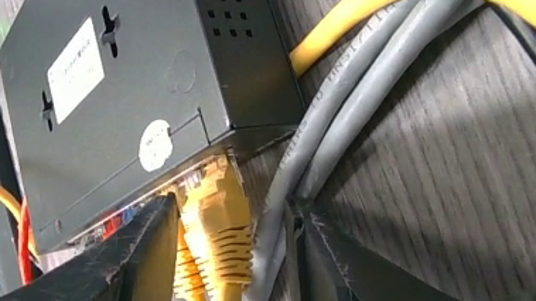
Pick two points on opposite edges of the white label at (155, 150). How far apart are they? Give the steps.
True span ≈ 1.4 cm
Edge pixels: (155, 120), (155, 170)
Span in the image = 170 − 120 = 50 px
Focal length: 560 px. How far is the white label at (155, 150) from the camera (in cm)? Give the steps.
Depth = focal length × true span / span in the image = 560 × 1.4 / 50 = 15.7 cm
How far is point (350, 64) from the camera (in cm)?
12.5
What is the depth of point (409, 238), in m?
0.13
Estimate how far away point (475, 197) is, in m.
0.12
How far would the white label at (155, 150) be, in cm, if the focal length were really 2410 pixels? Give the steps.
Depth = focal length × true span / span in the image = 2410 × 1.4 / 50 = 67.5 cm
